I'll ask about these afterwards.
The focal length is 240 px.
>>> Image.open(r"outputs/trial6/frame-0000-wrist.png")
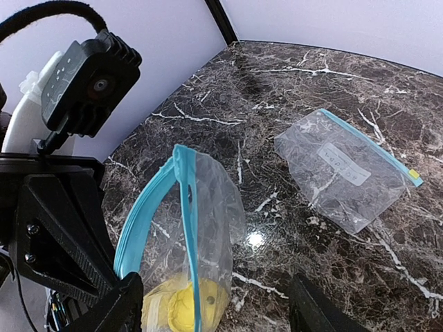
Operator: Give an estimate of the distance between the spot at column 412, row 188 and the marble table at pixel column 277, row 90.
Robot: 12in
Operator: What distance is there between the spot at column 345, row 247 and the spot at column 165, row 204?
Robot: 11in
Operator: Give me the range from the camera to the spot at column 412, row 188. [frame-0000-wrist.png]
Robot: 9in
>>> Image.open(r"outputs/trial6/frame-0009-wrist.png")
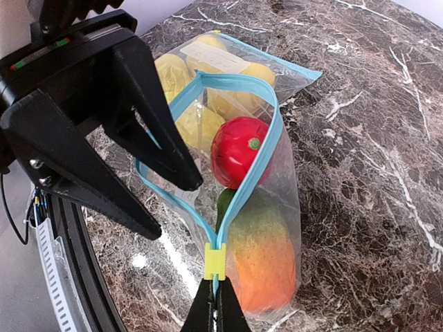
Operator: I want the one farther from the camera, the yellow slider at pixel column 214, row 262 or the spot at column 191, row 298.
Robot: the spot at column 191, row 298
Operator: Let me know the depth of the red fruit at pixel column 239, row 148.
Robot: 5in
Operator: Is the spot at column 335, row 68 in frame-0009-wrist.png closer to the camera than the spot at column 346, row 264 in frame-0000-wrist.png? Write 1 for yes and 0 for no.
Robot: 0
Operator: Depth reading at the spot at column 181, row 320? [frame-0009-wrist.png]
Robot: 8in
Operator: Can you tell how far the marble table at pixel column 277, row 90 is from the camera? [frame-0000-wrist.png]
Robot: 17in
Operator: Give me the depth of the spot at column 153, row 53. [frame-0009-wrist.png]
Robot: 17in
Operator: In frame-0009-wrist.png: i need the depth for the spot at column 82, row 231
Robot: 12in
